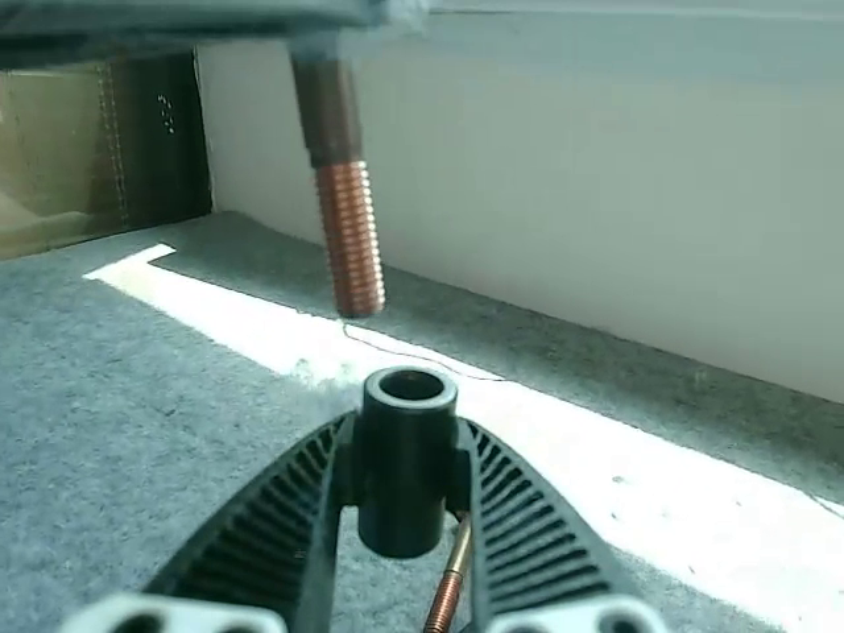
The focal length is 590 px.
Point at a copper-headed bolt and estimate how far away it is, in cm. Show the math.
Location: (323, 79)
Edges: (320, 58), (361, 316)
Span in pixels = √((361 − 320)² + (316 − 58)²) = 261 px
True span ≈ 4.5 cm
Depth = focal length × true span / span in pixels = 590 × 4.5 / 261 = 10.2 cm
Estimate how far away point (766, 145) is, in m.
0.391
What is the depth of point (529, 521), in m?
0.093
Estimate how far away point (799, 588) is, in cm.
27.3
